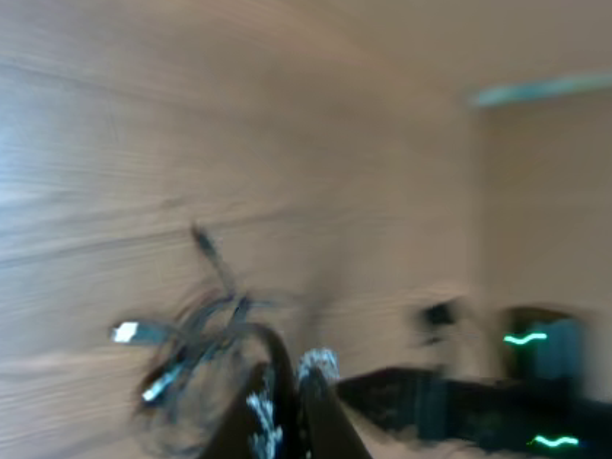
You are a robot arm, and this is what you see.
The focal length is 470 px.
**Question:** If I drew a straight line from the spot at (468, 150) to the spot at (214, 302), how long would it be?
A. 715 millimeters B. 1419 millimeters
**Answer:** A

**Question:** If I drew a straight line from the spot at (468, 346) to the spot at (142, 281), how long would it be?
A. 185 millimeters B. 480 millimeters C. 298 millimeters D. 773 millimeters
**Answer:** D

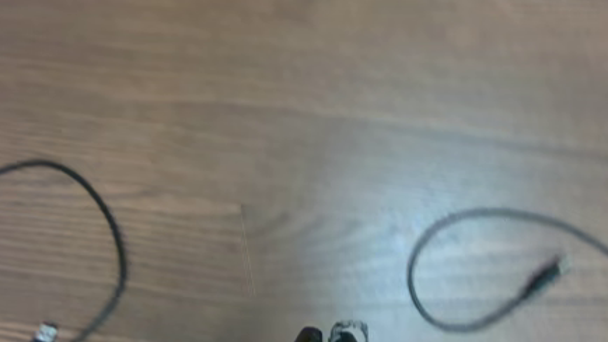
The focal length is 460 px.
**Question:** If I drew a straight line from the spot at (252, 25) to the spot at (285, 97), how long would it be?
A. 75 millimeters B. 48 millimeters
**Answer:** A

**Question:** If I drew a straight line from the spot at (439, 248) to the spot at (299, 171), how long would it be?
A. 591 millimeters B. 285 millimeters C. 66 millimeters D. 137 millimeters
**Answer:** D

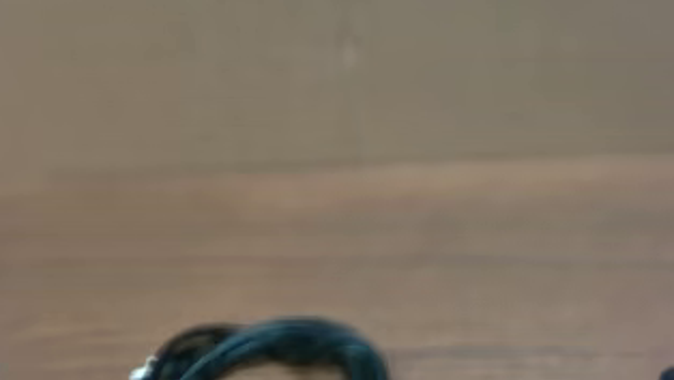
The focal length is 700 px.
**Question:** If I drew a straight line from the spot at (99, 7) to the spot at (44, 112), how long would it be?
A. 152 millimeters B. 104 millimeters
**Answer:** A

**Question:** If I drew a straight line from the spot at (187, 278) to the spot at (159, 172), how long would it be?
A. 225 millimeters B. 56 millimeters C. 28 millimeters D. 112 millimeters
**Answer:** A

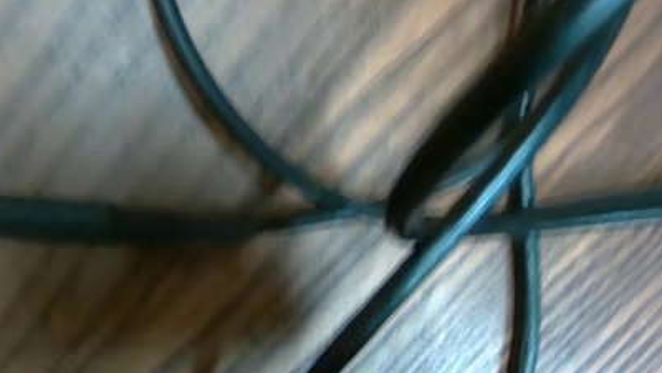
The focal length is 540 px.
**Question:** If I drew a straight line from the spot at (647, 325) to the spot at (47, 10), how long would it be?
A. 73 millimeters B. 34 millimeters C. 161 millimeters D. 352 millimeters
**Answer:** C

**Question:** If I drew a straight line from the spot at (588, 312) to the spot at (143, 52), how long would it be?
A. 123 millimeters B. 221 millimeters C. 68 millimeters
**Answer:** A

